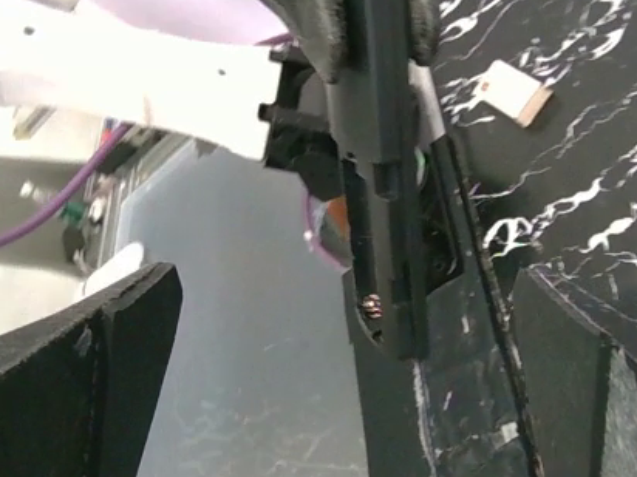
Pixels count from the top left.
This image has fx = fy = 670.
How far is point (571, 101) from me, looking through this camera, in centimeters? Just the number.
44.7
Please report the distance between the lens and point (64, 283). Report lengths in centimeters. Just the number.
223.8
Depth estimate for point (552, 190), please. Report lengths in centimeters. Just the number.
43.2
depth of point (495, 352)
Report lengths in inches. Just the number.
16.7
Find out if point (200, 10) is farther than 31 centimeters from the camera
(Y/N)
Y
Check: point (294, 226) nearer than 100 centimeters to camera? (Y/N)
Y
